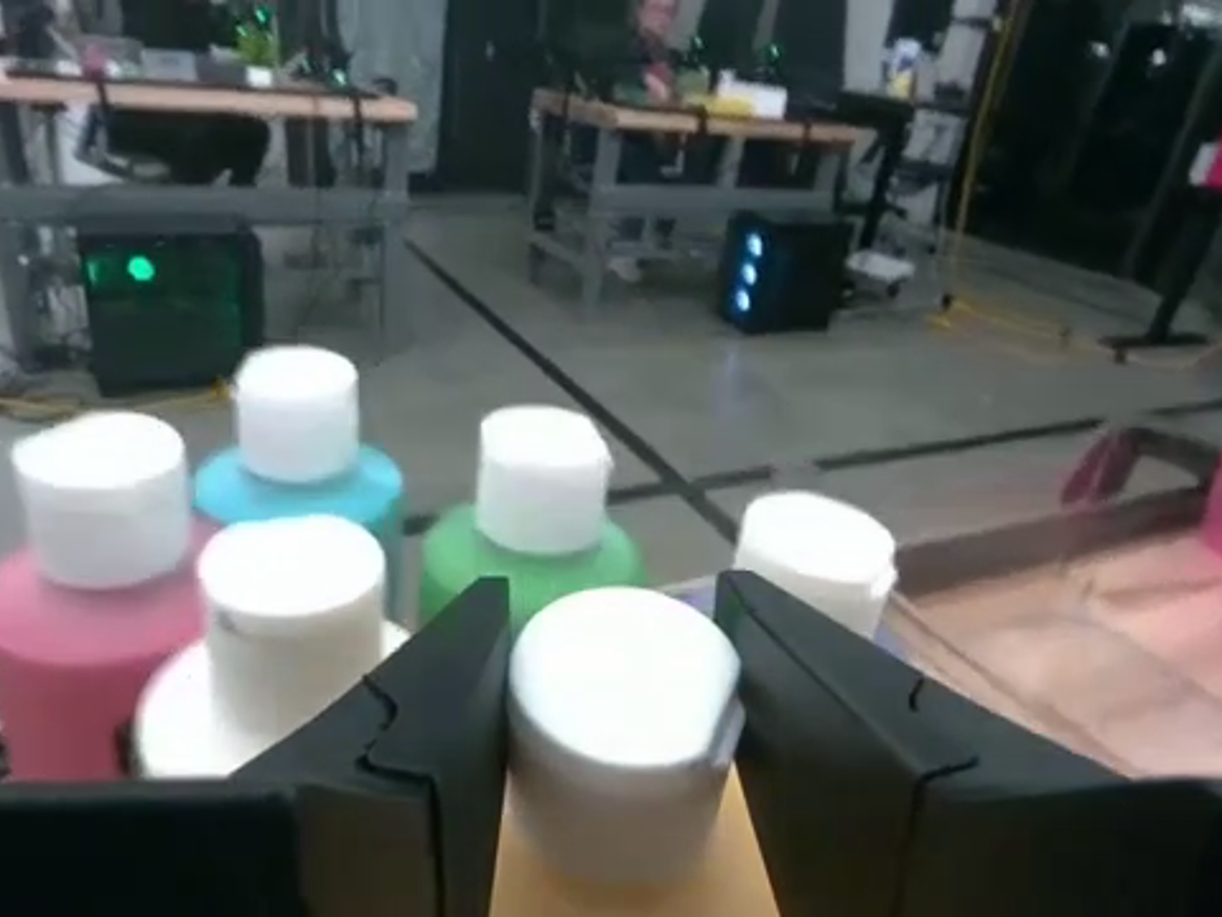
From the camera, which is not to the left of the other, the white flip cap at [98, 467] or the teal bottle at [296, 469]?
The teal bottle.

Claim one: the teal bottle at [296, 469] sits left of the white flip cap at [98, 467]. Claim two: the teal bottle at [296, 469] sits right of the white flip cap at [98, 467]. Which claim is true, the second claim or the first claim?
The second claim.

